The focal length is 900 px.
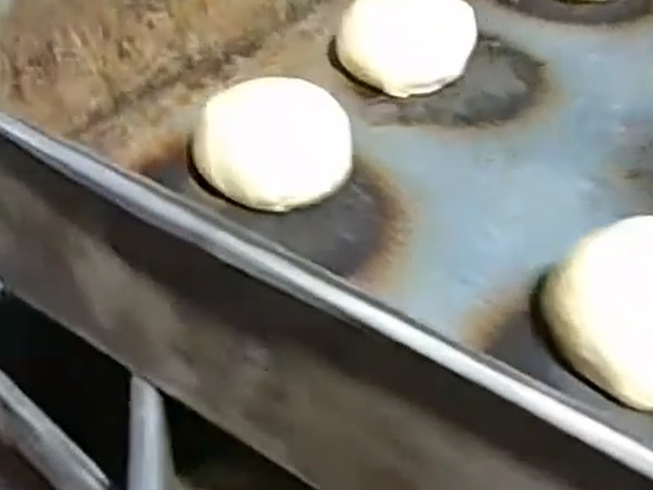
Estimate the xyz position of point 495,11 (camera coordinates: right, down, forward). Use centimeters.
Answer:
(7.9, -11.0, 42.3)

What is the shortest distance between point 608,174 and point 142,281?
7.39 inches

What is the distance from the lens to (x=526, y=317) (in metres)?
0.27

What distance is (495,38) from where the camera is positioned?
40.3cm

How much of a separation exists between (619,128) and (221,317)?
0.21m

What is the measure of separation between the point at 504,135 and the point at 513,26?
0.296ft

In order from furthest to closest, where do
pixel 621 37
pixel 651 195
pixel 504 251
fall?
1. pixel 621 37
2. pixel 651 195
3. pixel 504 251

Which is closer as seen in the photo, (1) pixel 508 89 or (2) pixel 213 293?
(2) pixel 213 293

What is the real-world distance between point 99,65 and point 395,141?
11.0 cm

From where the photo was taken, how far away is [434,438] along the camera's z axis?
7.17 inches

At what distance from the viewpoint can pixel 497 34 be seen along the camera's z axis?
0.41 meters

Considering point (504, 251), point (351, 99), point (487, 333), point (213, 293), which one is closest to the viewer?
point (213, 293)

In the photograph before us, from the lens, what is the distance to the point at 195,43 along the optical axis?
1.167ft

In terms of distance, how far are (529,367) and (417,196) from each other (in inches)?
3.10

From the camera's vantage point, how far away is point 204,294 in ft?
0.68

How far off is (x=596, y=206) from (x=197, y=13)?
0.17 m

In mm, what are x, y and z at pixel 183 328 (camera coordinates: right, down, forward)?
(-34, 20, 215)

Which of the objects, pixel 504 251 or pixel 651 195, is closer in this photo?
pixel 504 251

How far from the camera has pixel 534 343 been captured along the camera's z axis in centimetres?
26.3

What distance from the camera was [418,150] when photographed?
332 mm

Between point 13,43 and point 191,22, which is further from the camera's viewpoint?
point 191,22

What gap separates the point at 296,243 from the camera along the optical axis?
0.944 ft

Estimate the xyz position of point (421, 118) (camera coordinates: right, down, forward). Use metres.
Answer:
(0.037, -0.049, 0.350)
